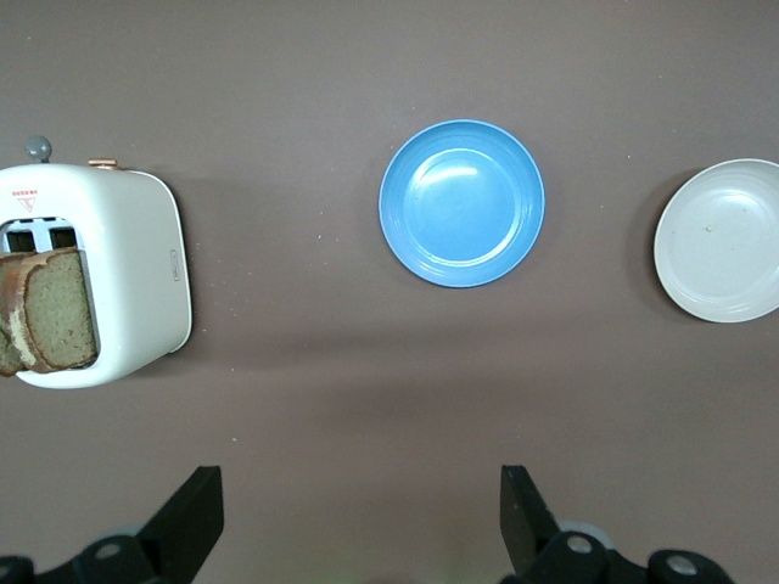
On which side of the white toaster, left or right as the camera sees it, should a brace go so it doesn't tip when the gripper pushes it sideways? left
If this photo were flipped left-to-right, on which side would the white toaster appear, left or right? right
